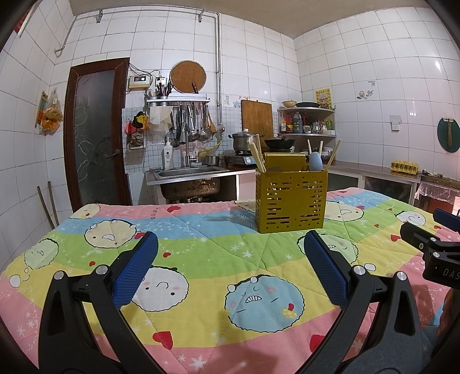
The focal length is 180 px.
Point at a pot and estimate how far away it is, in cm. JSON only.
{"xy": [240, 138], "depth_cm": 147.7}
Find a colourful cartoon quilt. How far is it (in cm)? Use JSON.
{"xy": [229, 297], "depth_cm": 18.9}
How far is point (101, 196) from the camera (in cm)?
133.1
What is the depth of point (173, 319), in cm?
14.9
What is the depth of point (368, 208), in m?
0.392
